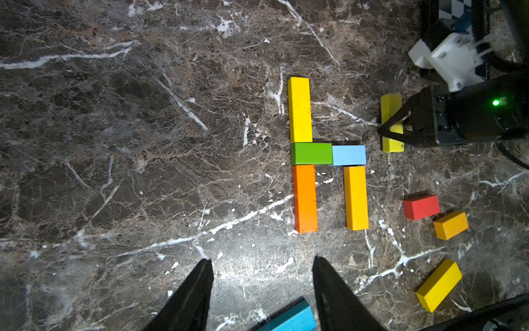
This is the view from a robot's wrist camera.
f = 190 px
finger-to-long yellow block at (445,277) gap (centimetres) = 40.9
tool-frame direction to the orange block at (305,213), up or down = down
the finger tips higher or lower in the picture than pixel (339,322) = higher
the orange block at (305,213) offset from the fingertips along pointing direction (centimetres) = 14.0
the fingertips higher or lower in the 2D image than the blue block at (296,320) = higher
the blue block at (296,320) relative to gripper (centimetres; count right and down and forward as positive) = 4.9, 20.1, 6.9
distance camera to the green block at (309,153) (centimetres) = 26.9
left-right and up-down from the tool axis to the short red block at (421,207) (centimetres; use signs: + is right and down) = 27.3, 12.0
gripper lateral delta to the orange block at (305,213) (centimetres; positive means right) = 6.4
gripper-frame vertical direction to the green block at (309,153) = down
